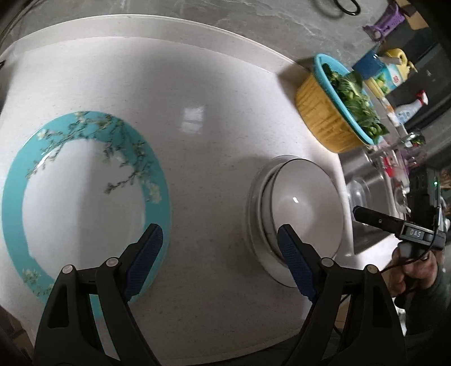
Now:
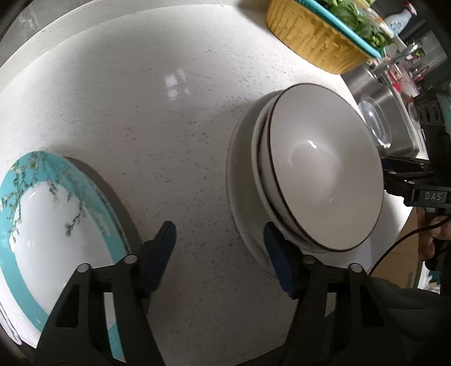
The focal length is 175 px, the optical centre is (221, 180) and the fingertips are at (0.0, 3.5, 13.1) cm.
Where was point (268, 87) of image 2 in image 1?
[282, 150]
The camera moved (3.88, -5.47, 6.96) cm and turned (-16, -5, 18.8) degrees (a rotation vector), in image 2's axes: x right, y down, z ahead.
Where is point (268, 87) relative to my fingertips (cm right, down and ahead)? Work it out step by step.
In image 1: (282, 150)
Lens distortion: too large to triangulate
Depth ~ 18.4 cm
Right of the camera ~ 5.7 cm
Down from the camera ~ -11.2 cm
Offset = (right, down, depth) - fingertips = (5.7, -11.2, 18.4) - (0.0, 3.5, 13.1) = (5.7, -14.7, 5.3) cm
Between the fingers? no
